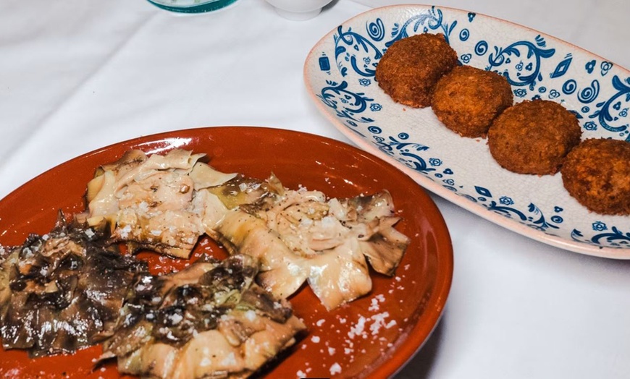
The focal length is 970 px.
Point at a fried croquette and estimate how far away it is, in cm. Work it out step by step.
Position in the image: (534, 137)
Edge pixels: (489, 147), (579, 126)
Span in the image = √((579 - 489)² + (147 - 126)²) = 92 px
True span ≈ 5.5 cm
Distance = focal length · true span / span in the image = 970 · 5.5 / 92 = 58.0 cm
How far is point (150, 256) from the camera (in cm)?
53.3
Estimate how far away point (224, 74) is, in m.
0.69
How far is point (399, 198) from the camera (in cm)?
53.5
